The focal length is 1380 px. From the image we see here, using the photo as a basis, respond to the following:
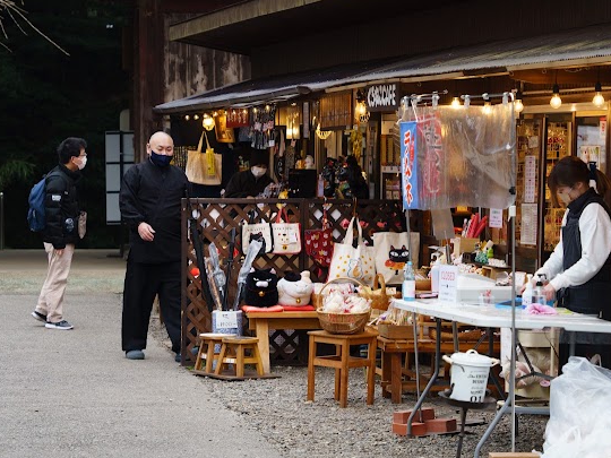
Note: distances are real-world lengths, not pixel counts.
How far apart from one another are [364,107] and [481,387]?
528 cm

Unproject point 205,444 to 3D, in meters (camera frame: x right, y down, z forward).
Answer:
(-0.61, 1.32, 8.44)

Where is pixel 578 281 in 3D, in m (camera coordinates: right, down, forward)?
(1.66, 0.32, 8.43)

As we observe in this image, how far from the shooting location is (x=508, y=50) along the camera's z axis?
958 cm

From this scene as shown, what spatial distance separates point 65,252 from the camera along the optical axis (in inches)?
553

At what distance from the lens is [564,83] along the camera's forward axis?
10353 millimetres

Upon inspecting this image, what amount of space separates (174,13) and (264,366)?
9.45 metres

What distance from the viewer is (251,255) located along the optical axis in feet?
38.0

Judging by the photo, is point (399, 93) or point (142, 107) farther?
point (142, 107)

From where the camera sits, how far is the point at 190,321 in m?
12.0

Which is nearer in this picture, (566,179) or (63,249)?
(566,179)

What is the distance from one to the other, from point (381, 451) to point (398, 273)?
3.45 metres

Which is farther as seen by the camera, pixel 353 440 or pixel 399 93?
pixel 399 93

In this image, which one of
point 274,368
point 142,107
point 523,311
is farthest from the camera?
point 142,107

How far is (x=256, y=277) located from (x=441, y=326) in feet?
7.05

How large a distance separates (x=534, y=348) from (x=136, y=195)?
4.22 metres

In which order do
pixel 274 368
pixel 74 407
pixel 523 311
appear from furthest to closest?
pixel 274 368, pixel 74 407, pixel 523 311

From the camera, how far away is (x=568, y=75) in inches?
397

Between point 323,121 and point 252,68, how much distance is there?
562cm

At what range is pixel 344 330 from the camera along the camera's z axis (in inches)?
389

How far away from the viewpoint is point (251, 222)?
11967 millimetres

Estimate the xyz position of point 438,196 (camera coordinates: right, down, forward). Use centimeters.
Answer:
(87, -21, 904)

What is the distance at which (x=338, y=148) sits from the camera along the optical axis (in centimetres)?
1552
